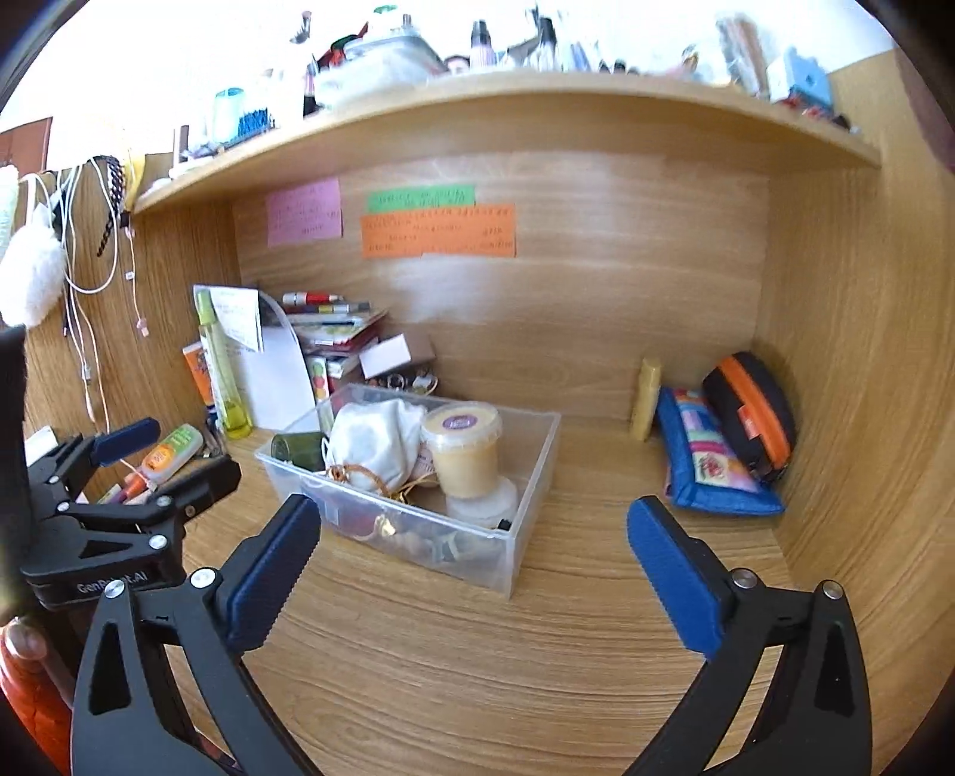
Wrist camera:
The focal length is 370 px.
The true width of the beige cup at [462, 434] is 5 centimetres.
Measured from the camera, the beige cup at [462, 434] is 29 centimetres away.
